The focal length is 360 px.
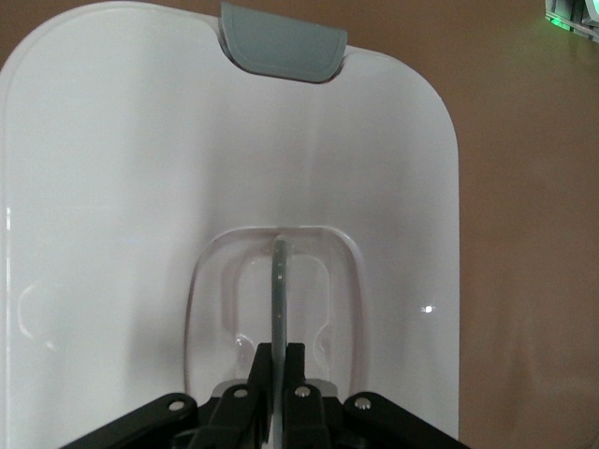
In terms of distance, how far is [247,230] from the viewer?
7.82 inches

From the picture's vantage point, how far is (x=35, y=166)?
156mm

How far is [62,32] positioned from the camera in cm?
15.8

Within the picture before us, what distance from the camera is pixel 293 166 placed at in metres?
0.20

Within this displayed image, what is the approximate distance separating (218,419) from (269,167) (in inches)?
5.17

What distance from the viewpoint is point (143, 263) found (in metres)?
0.18

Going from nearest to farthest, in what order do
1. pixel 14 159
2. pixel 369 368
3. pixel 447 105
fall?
1. pixel 14 159
2. pixel 369 368
3. pixel 447 105

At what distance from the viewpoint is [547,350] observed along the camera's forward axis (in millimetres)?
525

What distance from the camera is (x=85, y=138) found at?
167 mm

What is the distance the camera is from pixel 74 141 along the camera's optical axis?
164mm

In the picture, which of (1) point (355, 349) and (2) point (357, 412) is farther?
(1) point (355, 349)

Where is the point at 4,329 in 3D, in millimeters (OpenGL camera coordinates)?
(-123, -42, -149)

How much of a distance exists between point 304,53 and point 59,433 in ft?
0.71

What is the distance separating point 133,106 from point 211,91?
0.04 meters

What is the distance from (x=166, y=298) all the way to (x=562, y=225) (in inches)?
22.49

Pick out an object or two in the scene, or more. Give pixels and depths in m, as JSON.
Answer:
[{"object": "grey clip", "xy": [281, 43], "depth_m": 0.193}]

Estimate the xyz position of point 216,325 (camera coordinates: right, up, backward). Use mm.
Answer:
(-45, -51, -190)
